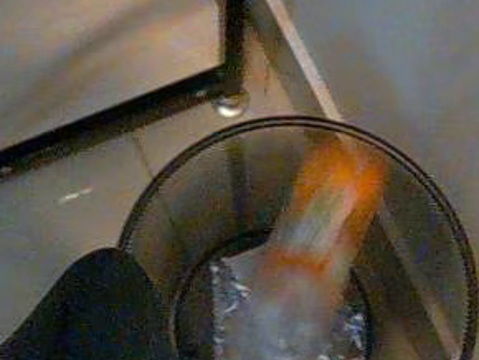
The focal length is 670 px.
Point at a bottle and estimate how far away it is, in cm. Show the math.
Location: (283, 327)
Edges: (254, 275), (339, 303)
Size in pixels = √((339 − 254)² + (303 − 275)²) = 89 px
Physical size ≈ 8.3 cm
Depth = focal length × physical size / size in pixels = 670 × 8.3 / 89 = 62.5 cm
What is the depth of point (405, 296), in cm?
60.3
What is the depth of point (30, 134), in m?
0.689
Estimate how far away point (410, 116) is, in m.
0.546
